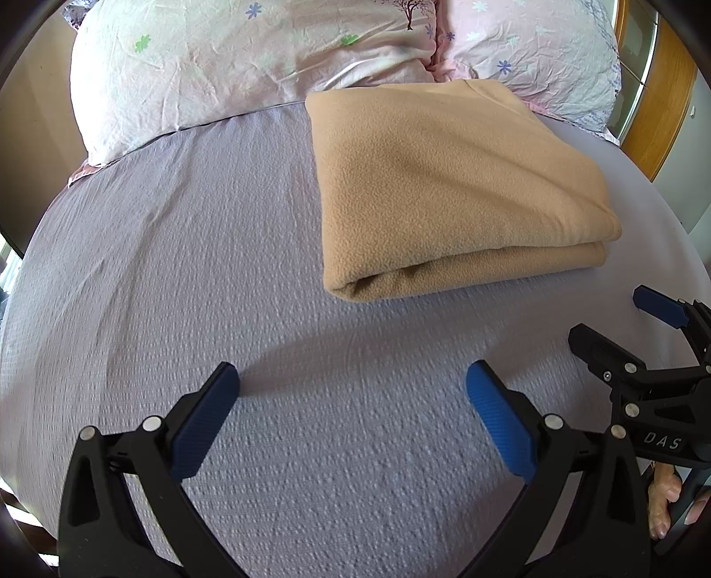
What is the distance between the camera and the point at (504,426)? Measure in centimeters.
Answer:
7.2 cm
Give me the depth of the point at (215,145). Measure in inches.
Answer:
8.4 in
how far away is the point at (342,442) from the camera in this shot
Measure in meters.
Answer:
0.095 m
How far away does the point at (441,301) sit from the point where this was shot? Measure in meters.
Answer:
0.127 m
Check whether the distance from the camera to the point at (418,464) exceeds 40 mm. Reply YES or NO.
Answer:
YES
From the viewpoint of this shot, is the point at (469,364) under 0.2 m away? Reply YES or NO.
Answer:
YES
